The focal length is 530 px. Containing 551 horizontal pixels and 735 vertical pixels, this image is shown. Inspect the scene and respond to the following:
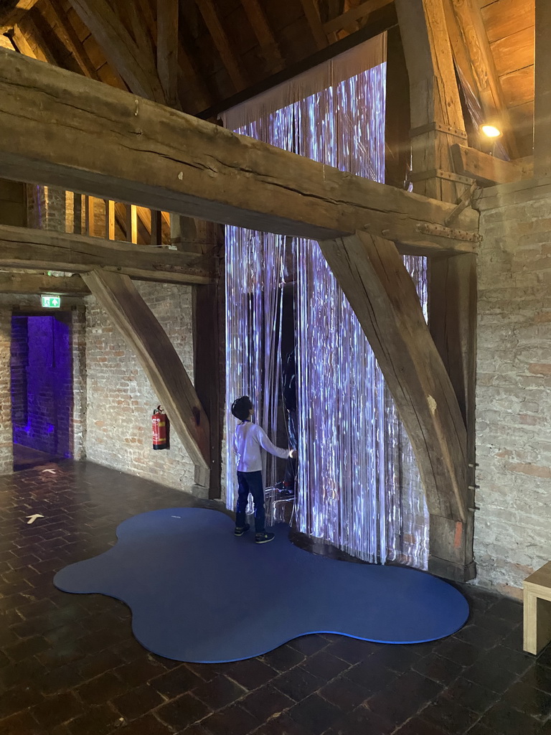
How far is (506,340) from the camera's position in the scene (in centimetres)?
346

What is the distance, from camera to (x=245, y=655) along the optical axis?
285cm

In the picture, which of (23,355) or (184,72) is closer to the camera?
(184,72)

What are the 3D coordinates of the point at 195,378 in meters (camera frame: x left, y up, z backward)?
(0.86, -0.12, -5.71)

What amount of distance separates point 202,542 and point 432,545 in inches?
74.3

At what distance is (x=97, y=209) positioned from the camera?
7441mm

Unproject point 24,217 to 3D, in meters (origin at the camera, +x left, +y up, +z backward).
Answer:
(3.80, 2.28, -8.09)

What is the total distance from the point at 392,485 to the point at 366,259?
1951 millimetres

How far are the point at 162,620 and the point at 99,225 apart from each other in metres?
5.82

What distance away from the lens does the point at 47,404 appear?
8.59m

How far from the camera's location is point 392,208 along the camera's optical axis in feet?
9.57

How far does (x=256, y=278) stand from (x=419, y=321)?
197 cm

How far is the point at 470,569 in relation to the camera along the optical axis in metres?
3.63

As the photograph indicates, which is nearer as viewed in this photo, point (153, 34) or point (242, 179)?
point (242, 179)

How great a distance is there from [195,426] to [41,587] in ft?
7.22

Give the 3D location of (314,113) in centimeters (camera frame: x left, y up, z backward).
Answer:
(-31, 202, -425)

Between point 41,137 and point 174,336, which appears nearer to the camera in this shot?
point 41,137

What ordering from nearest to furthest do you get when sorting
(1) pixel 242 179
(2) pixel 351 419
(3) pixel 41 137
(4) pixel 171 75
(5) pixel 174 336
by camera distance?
1. (3) pixel 41 137
2. (1) pixel 242 179
3. (2) pixel 351 419
4. (4) pixel 171 75
5. (5) pixel 174 336

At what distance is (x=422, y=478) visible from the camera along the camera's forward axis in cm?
368

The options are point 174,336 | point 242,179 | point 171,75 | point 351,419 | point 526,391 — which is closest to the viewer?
point 242,179

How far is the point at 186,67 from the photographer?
5.50m

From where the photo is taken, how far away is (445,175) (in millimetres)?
3348

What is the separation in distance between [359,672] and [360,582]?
38.8 inches
